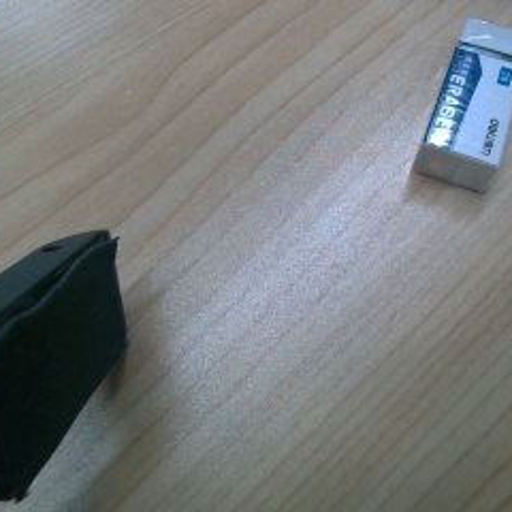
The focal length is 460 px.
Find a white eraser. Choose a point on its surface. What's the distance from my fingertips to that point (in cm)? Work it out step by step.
Where the fingertips would meet: at (361, 264), depth ≈ 11.2 cm
White eraser: at (472, 103), depth ≈ 10.5 cm
Forward = object depth - fingertip depth = 10.5 - 11.2 = -0.7 cm
Right of the fingertips ≈ 2.5 cm
Down from the fingertips ≈ -3.7 cm
Straight-line distance = sqrt(forward^2 + right^2 + down^2) = sqrt((-0.7)^2 + 2.5^2 + (-3.7)^2) = 4.5 cm
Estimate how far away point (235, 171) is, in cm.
11.1
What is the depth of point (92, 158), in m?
0.112
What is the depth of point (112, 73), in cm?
12.2
